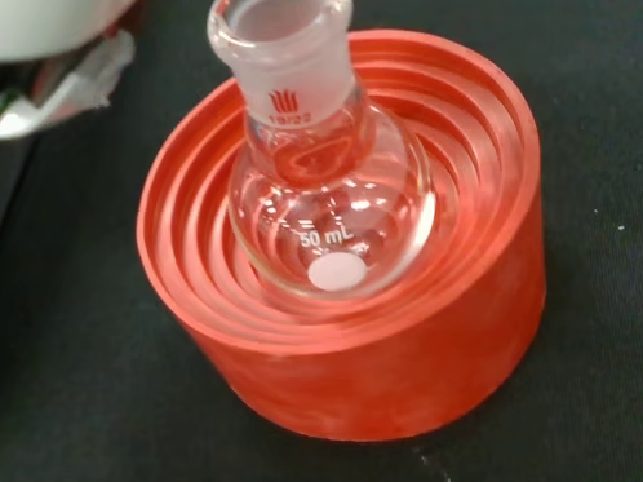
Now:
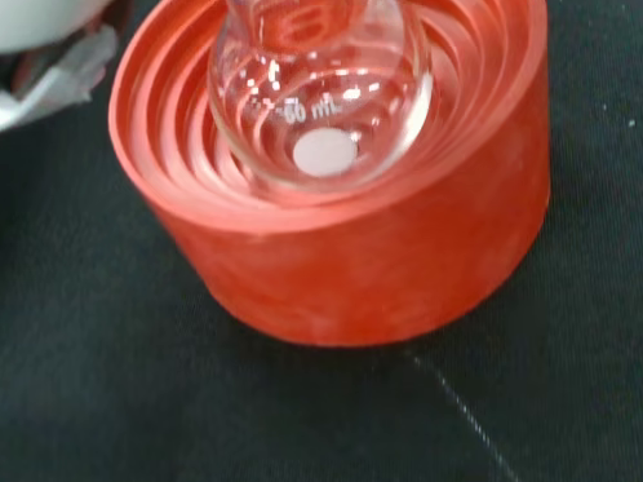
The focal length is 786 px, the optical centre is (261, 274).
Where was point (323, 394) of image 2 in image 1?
out of view
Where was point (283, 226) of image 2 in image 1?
[299, 349]
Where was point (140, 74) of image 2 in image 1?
[163, 187]
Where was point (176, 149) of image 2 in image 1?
[198, 257]
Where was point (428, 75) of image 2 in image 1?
[430, 194]
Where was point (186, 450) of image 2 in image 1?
out of view
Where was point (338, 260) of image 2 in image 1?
[350, 376]
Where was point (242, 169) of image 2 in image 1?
[258, 279]
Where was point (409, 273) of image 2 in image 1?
[416, 383]
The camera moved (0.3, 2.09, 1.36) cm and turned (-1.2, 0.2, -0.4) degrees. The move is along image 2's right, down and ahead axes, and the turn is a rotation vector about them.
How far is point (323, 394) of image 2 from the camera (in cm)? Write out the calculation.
Same point in image 1: out of view, so can't triangulate
Depth ~ 17.7 cm
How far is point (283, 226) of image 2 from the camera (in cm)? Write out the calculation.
Same point in image 1: (299, 349)
Lens distortion: small
Corrected for the turn = (299, 349) rotated by (1.2, -0.2, 0.4) degrees = (296, 333)
Parallax in y = 333 - 226 = 107 px
Pixels from centre = 333 - 274 = 59 px
Depth = (focal length * move down - pixels from centre * move ahead) / parallax = (786 * 2.09 - 59 * 1.36) / 107 = (1642.74 - 80.24) / 107 = 1562.5 / 107 = 14.6 cm
